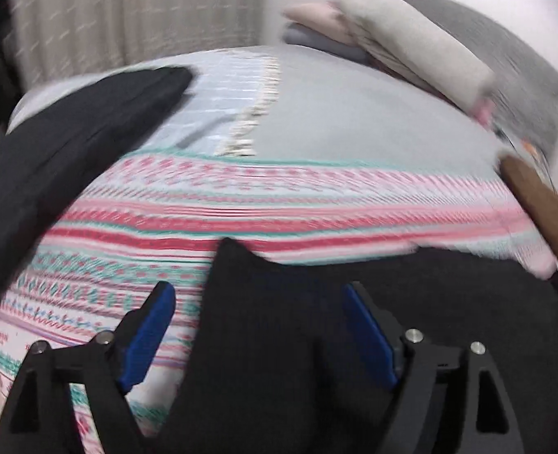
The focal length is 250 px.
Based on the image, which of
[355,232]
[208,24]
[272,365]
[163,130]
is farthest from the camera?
[208,24]

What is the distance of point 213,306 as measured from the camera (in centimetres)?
17.0

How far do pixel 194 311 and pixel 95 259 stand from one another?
10.7cm

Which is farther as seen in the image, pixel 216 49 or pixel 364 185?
pixel 216 49

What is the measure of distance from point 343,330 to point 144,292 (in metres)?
0.16

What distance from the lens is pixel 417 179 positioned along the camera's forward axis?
0.35 m

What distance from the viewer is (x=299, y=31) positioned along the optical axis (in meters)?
1.15

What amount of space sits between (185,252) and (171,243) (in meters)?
0.02

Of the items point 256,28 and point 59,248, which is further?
point 256,28

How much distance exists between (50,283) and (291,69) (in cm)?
84.0

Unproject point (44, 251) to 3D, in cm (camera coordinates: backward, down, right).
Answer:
(-17.0, 2.6, -23.4)

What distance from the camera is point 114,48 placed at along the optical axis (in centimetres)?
104.9

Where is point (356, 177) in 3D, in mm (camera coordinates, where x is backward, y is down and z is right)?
(-336, -69, 109)

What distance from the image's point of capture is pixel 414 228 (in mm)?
281

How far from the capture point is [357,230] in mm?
269

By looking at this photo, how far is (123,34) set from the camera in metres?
1.03

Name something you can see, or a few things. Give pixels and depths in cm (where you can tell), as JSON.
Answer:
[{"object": "folded black garment", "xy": [55, 179], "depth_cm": 18.8}, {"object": "big black soft cloth", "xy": [411, 290]}]

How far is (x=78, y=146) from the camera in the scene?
0.726 feet
